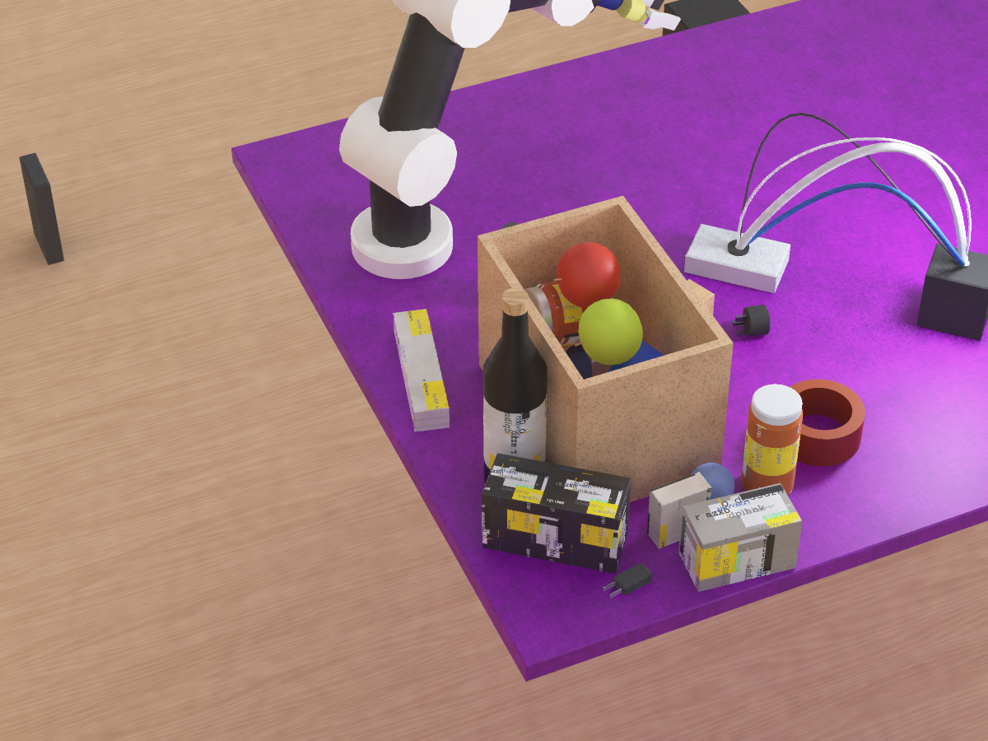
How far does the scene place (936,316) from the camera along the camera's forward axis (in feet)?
9.34

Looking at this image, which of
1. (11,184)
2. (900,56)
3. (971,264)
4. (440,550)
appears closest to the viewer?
(971,264)

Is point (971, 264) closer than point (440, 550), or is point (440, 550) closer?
point (971, 264)

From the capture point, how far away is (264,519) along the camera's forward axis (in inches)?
152.71

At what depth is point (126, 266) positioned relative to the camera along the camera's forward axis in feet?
14.40

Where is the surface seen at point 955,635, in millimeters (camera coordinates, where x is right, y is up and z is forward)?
(788, -452, 3676)

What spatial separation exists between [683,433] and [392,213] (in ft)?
1.82

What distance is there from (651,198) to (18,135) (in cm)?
209.1

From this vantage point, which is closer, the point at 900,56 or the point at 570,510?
the point at 570,510

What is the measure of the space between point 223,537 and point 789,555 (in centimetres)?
155.2

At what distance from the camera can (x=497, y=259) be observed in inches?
103.79

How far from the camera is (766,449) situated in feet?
8.44

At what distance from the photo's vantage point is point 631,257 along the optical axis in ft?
8.93

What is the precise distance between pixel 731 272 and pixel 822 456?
14.05 inches

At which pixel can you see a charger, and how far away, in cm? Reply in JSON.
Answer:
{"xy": [753, 321], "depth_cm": 283.3}

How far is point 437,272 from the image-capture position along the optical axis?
295.7 centimetres

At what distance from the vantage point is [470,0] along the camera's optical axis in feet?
8.97

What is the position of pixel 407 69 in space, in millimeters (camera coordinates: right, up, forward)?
(-112, 391, 2797)
